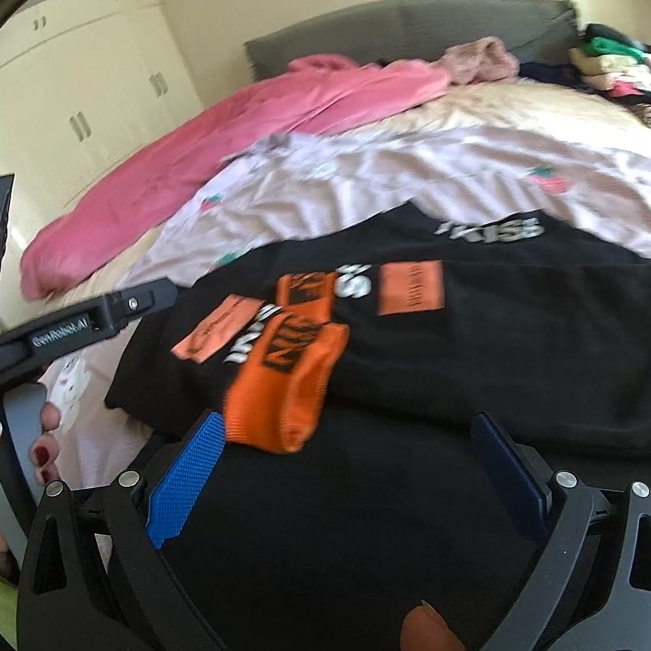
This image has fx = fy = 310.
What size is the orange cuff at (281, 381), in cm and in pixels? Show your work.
Actual size ≈ 8.6 cm
Endpoints: (257, 448), (305, 317)
Size in the image = √((305 - 257)² + (448 - 317)²) = 140 px
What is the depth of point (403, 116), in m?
0.68
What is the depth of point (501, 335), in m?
0.17
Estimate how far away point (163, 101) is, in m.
1.62
